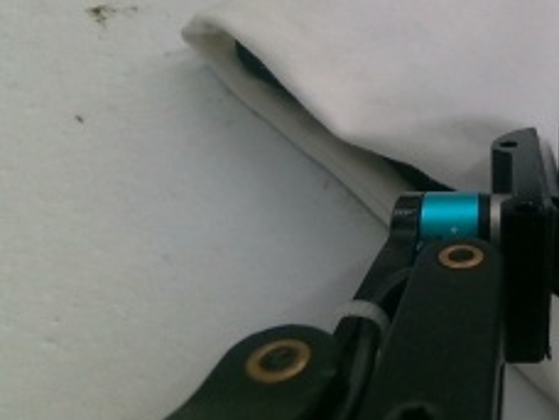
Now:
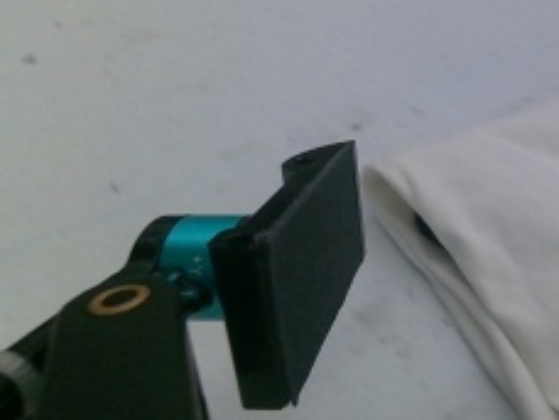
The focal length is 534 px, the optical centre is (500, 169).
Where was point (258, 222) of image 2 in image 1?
on the gripper
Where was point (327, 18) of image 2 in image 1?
out of view
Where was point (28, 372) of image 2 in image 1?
on the gripper
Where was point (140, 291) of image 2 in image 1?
on the gripper
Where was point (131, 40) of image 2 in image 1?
out of view
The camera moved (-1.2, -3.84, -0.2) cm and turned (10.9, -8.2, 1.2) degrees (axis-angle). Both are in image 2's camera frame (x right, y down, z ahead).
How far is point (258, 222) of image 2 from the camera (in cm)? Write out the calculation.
Same point in image 1: it moves with the camera, so can't triangulate
Depth by eye ≈ 7.4 cm
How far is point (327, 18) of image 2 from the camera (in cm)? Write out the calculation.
Same point in image 1: out of view, so can't triangulate
Depth by eye ≈ 31.6 cm
